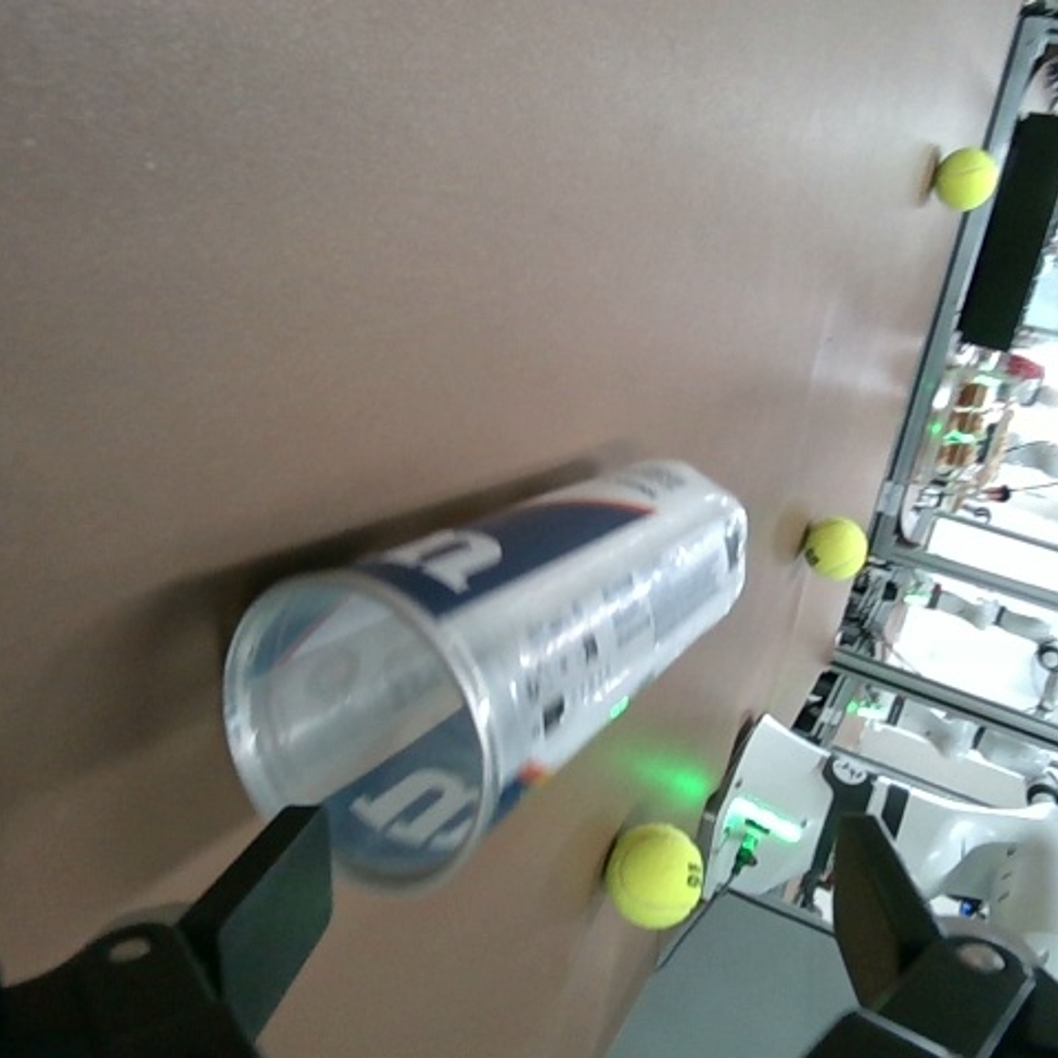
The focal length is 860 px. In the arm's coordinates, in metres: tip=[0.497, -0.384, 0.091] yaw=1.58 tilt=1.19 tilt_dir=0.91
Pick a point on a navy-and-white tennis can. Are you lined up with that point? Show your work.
Navy-and-white tennis can: pixel (406, 684)
Going straight down, the gripper lands at: (236, 696)
Gap right in the image ≈ 0.020 m
Gap up in the image ≈ 0.000 m
Image right, in the arm's axes = (cos(yaw), sin(yaw)) = (cos(1.58), sin(1.58)) = (-0.009, 1.000)
Image up, in the arm's axes = (-sin(yaw), cos(yaw)) = (-1.000, -0.009)
Move = gap right × image right + gap up × image up = 0.020 × (-0.009, 1.000) + 0.000 × (-1.000, -0.009) = (0.000, 0.020) m
New position = tip + move = (0.497, -0.384) + (0.000, 0.020) = (0.497, -0.364) m
Length of the move = √(0.000² + 0.020²) = 0.02000 m
Lined up (within 0.02 m)? 0.02000 ≥ 0.02, so no
